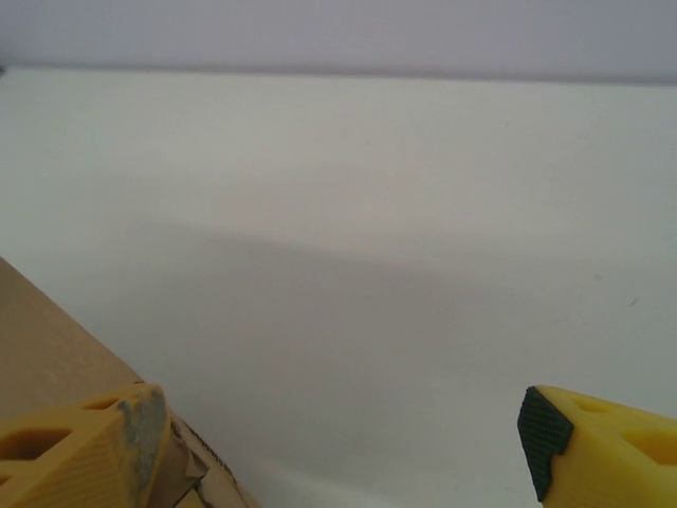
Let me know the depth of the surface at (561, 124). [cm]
39.7 cm
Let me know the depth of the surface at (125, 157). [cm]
47.0 cm
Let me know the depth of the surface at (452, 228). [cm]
35.0 cm
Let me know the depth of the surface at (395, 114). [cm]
44.0 cm
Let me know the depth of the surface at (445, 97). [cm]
44.4 cm
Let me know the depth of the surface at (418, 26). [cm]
42.4 cm
